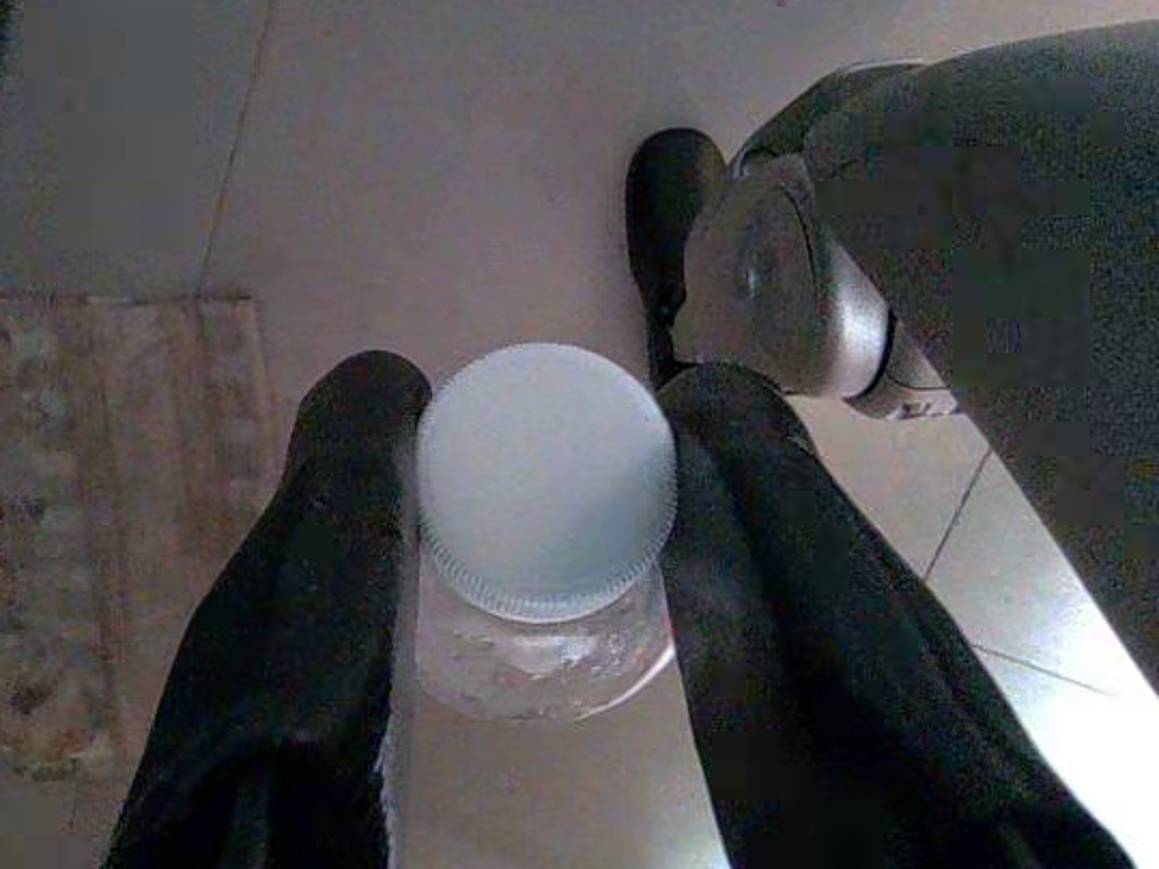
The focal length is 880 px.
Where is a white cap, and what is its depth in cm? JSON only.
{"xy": [545, 448], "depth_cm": 8.7}
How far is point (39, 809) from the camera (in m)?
0.742
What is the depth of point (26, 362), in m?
0.662
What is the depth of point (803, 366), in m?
0.261
